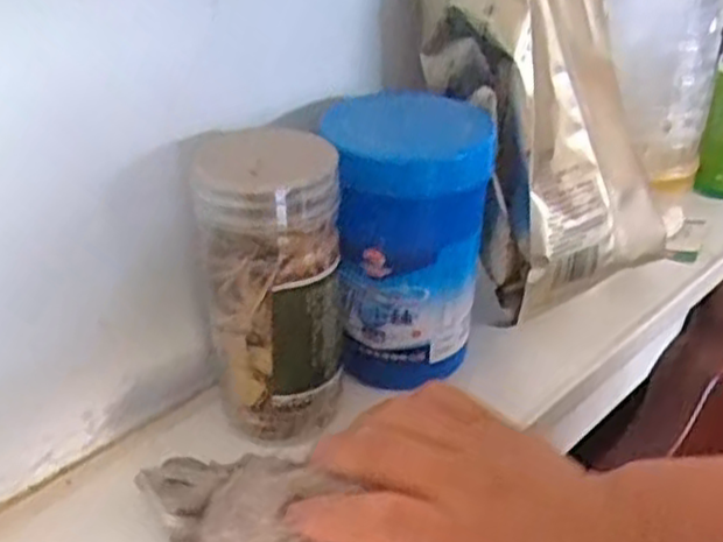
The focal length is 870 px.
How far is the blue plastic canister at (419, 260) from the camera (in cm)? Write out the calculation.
Opposite edges: (387, 91), (417, 387)
Actual size ≈ 14.2 cm
Apparent size = √((417 − 387)² + (387 − 91)²) = 298 px
Distance from the camera = focal length × actual size ÷ apparent size = 870 × 14.2 ÷ 298 = 41.5 cm
